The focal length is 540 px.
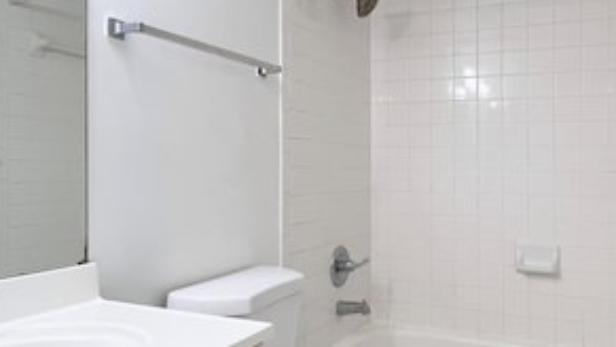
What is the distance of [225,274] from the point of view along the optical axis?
5.49 feet

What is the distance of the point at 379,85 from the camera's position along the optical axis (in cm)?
264

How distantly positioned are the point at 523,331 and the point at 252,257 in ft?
4.27

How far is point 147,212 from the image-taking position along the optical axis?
1.43 meters

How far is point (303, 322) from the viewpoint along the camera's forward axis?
6.64 ft

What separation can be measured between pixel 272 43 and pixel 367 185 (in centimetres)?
93

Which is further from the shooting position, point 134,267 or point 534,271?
point 534,271

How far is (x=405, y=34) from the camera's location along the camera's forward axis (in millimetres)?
2591

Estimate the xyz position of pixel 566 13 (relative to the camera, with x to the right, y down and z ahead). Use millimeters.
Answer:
(1111, -679, 2246)

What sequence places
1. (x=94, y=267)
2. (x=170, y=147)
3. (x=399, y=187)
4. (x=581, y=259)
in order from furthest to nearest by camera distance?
(x=399, y=187) > (x=581, y=259) > (x=170, y=147) > (x=94, y=267)

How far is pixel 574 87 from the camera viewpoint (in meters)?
2.22

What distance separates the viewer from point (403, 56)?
2.59 m

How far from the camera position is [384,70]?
104 inches

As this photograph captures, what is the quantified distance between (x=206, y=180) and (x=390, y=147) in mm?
1213

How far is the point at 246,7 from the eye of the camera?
5.96 feet

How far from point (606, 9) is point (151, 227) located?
197cm

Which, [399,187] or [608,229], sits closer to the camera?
[608,229]

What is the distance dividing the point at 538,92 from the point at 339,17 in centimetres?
92

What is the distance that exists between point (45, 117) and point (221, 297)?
1.90 ft

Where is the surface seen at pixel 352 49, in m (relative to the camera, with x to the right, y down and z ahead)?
(0.22, -0.55, 2.48)

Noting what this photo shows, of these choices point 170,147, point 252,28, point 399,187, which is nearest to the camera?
point 170,147

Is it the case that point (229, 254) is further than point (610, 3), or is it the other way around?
point (610, 3)

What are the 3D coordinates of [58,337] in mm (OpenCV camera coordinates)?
(-446, 301, 1021)
